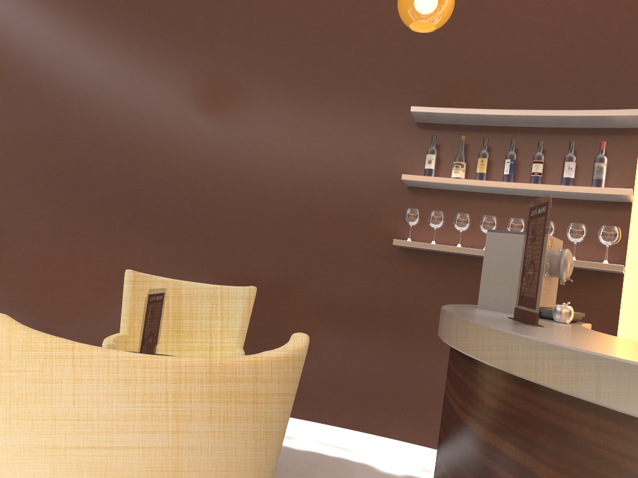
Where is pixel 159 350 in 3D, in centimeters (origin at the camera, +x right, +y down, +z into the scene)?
(-90, 63, 313)

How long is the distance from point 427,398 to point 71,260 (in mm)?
2676

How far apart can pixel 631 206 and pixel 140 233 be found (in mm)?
3218

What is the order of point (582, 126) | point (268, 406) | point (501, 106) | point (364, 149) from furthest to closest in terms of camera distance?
point (364, 149), point (501, 106), point (582, 126), point (268, 406)

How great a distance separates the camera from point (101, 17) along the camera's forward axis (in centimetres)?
406

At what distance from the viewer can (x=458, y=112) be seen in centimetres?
346

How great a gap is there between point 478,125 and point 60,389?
3.23 metres

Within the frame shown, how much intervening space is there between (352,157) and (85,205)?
77.2 inches

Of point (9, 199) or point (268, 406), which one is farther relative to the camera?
point (9, 199)

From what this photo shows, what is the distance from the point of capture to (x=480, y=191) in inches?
141

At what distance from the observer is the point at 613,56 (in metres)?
3.36

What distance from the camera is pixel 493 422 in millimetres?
1456

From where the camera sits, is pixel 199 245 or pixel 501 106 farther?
pixel 199 245

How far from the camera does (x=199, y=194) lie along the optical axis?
401 cm

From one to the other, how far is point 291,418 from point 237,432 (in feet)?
9.61

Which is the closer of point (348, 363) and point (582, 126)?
point (582, 126)

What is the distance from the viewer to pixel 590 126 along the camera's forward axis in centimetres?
336

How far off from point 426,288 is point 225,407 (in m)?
2.72

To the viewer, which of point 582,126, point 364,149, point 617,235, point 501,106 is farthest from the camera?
point 364,149

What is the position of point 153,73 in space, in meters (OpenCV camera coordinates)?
(-1.21, -1.21, 4.05)

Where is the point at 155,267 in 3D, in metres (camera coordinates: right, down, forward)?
(-1.18, 0.21, 3.99)

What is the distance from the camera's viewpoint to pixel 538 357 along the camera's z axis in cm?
124

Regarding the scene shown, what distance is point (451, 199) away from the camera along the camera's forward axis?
145 inches
